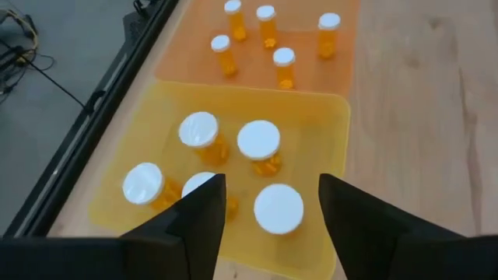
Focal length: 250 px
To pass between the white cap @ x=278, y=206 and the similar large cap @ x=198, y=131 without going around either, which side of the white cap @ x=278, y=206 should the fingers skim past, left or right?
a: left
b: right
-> a
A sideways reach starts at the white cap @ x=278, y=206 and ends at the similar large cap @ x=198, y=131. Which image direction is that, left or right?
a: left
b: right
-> a
